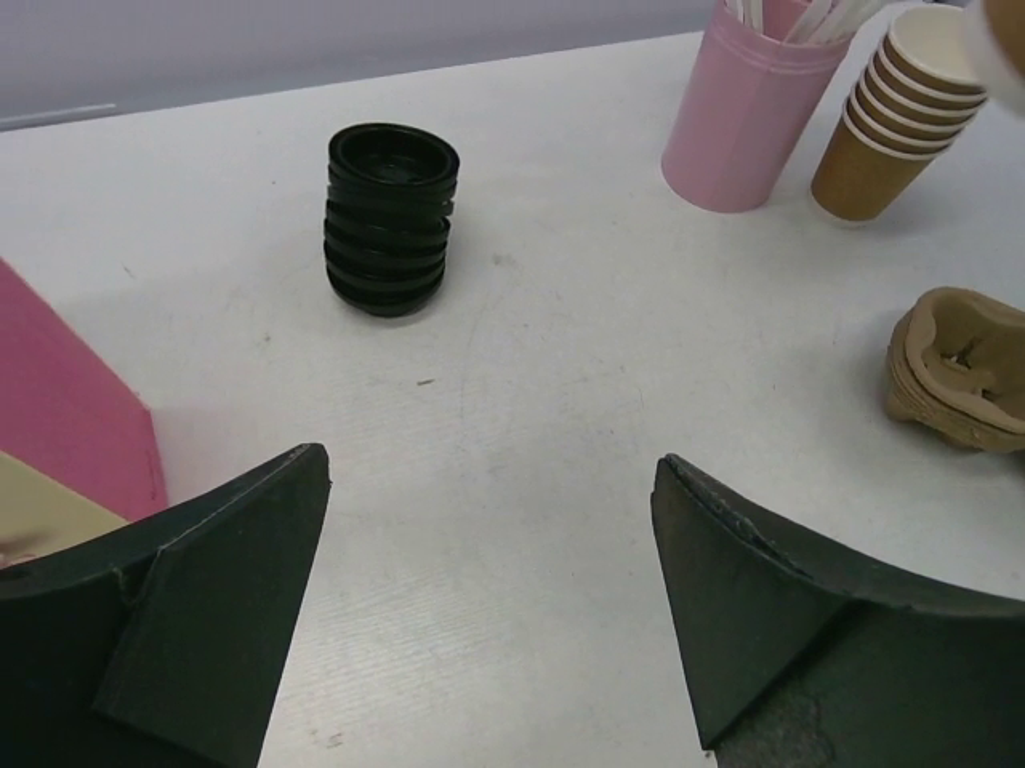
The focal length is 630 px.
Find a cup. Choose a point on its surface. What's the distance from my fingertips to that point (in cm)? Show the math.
Where the fingertips would meet: at (487, 464), depth ≈ 14.9 cm
Cup: at (756, 87), depth ≈ 45.6 cm
Ahead = object depth − fingertip depth = 45.6 − 14.9 = 30.7 cm
Right of the fingertips ≈ 18.6 cm
Down from the fingertips ≈ -24.0 cm
Straight-line distance = √(ahead² + right² + down²) = √(30.7² + 18.6² + (-24.0)²) = 43.2 cm
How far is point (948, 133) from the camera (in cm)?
45.6
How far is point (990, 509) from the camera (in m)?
0.433
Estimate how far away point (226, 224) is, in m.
0.516
